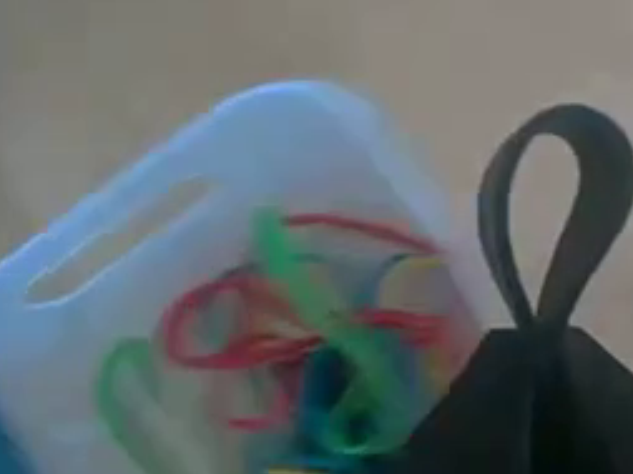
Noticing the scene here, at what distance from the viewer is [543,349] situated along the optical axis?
95 mm

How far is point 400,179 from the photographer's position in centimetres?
24.1

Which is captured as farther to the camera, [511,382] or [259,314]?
[259,314]

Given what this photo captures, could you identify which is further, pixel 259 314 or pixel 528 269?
pixel 259 314

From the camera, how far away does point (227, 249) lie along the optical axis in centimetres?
25.6

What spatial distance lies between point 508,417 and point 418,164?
169 mm

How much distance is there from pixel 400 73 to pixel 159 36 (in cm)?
8.1

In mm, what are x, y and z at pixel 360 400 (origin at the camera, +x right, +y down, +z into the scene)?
(13, 47, 234)

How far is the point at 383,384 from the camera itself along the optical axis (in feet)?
0.764

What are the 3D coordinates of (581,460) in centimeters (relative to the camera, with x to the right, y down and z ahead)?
(2.5, 2.1, 7.3)

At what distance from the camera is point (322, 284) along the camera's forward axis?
0.796 ft

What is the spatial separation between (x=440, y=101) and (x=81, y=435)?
0.151 metres

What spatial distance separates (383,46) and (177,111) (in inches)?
2.71

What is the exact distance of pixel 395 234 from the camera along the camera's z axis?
23.9 centimetres

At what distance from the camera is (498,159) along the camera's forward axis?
0.231 m

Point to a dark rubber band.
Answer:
(556, 206)

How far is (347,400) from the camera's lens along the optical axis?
23.6 cm

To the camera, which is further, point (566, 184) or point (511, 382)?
point (566, 184)
